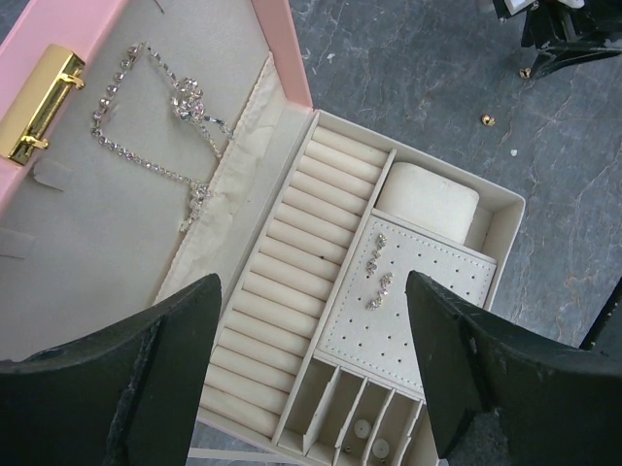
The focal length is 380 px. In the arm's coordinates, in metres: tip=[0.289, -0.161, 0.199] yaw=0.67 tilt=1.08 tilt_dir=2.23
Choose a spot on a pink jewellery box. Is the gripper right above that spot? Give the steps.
Pink jewellery box: pixel (318, 390)
Going straight down, the gripper lands at: (310, 294)
Error right in the picture ≈ 0.005 m
Error up in the picture ≈ -0.066 m
Picture right, in the arm's axes = (cos(yaw), sin(yaw)) = (cos(0.67), sin(0.67)) = (0.784, 0.621)
Picture up, in the arm's axes = (-sin(yaw), cos(yaw)) = (-0.621, 0.784)
Move = error right × picture right + error up × picture up = 0.005 × (0.784, 0.621) + (-0.066) × (-0.621, 0.784) = (0.045, -0.049) m
New position = tip + move = (0.289, -0.161) + (0.045, -0.049) = (0.334, -0.210) m
Distance to move = √(0.045² + (-0.049)²) = 0.067 m
Lined up (within 0.02 m)? 0.067 ≥ 0.02, so no
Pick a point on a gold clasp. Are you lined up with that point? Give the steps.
Gold clasp: pixel (59, 68)
Going straight down, the gripper lands at: (310, 294)
Error right in the picture ≈ -0.065 m
Error up in the picture ≈ 0.049 m
Picture right, in the arm's axes = (cos(yaw), sin(yaw)) = (cos(0.67), sin(0.67)) = (0.784, 0.621)
Picture up, in the arm's axes = (-sin(yaw), cos(yaw)) = (-0.621, 0.784)
Move = error right × picture right + error up × picture up = -0.065 × (0.784, 0.621) + 0.049 × (-0.621, 0.784) = (-0.081, -0.002) m
New position = tip + move = (0.289, -0.161) + (-0.081, -0.002) = (0.208, -0.163) m
Distance to move = √((-0.081)² + (-0.002)²) = 0.081 m
Lined up (within 0.02 m)? 0.081 ≥ 0.02, so no
